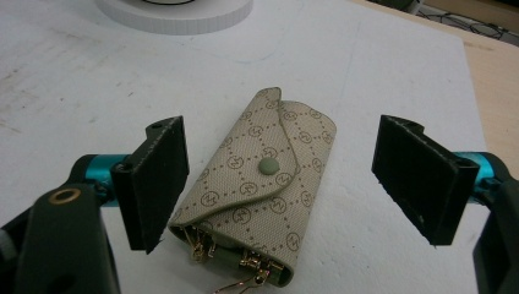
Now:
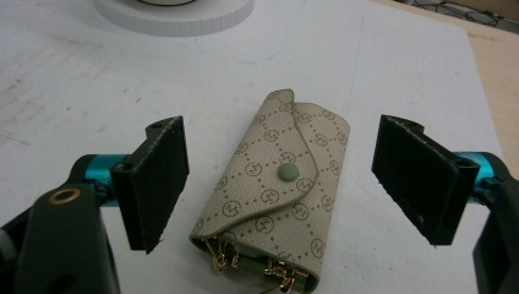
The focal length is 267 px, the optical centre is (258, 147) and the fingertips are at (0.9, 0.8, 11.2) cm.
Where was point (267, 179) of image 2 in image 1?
[247, 172]
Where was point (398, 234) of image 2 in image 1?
[378, 233]
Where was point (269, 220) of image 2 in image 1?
[246, 212]
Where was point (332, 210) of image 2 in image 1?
[312, 206]
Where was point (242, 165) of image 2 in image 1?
[225, 158]
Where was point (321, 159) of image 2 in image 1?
[303, 156]
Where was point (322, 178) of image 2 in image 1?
[303, 174]
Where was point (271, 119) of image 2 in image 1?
[256, 115]
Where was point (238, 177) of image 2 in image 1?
[219, 169]
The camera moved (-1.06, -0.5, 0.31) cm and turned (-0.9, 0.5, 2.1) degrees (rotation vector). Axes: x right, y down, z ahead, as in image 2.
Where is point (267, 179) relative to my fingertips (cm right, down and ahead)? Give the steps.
Match in image 1: (247, 172)
Lens distortion: small
Without the rotation = (247, 172) rotated by (0.9, -0.5, -2.1) degrees = (246, 168)
Disparity in x = 246 - 267 = -21 px
Pixels from centre = 246 - 258 = -12 px
Depth = (focal length × move right - pixels from centre × move ahead) / disparity = (267 × (-1.06) - (-12) × 0.31) / (-21) = (-283.02 - (-3.72)) / (-21) = -279.3 / (-21) = 13.3 cm
Right of the camera = (x - centre x) × depth / focal length = (267 - 258) × 13.3 / 267 = 0.4 cm
Down from the camera = (y - centre y) × depth / focal length = (179 - 147) × 13.3 / 267 = 1.6 cm
Offset = (right, down, depth) - fingertips = (0.4, 1.6, 13.3) - (0.9, 0.8, 11.2) = (-0.5, 0.8, 2.1) cm
Between the fingers? no
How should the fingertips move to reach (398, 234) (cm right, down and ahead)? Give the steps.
Match in image 1: (378, 233)
Lens distortion: small
Without the rotation = (378, 233) rotated by (0.9, -0.5, -2.1) degrees = (378, 224)
Disparity in x = 378 - 398 = -20 px
Pixels from centre = 378 - 258 = 120 px
Depth = (focal length × move right - pixels from centre × move ahead) / disparity = (267 × (-1.06) - 120 × 0.31) / (-20) = (-283.02 - 37.2) / (-20) = -320.22 / (-20) = 16.0 cm
Right of the camera = (x - centre x) × depth / focal length = (398 - 258) × 16.0 / 267 = 8.4 cm
Down from the camera = (y - centre y) × depth / focal length = (234 - 147) × 16.0 / 267 = 5.2 cm
Offset = (right, down, depth) - fingertips = (8.4, 5.2, 16.0) - (0.9, 0.8, 11.2) = (7.5, 4.4, 4.8) cm
Between the fingers? no
